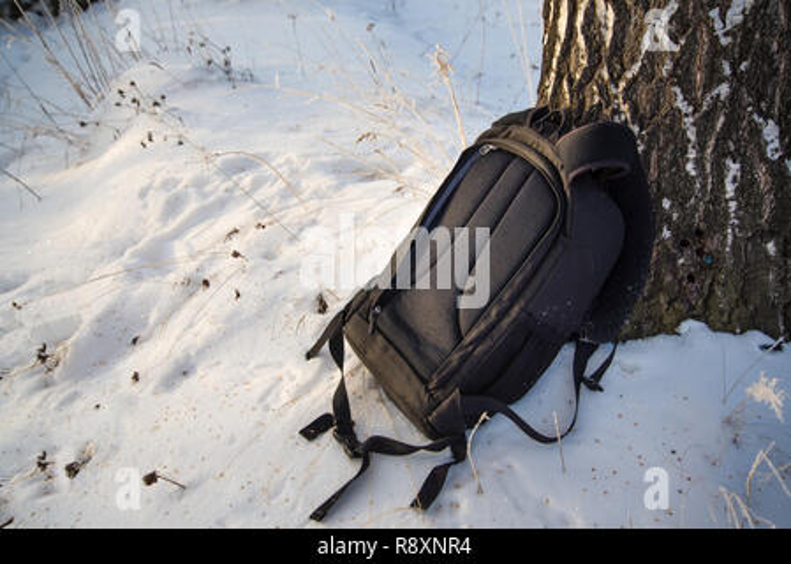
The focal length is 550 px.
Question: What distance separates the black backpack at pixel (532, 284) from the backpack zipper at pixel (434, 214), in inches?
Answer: Somewhere around 6.5 in.

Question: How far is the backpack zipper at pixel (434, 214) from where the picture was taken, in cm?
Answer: 71.1 cm from the camera.

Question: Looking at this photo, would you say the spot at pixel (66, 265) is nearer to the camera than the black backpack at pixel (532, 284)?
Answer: No

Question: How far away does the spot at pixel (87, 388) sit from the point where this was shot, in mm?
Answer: Close to 810 mm.

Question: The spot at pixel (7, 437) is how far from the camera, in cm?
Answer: Looks like 75.6 cm.

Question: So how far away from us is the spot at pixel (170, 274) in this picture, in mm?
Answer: I'd say 972 mm.

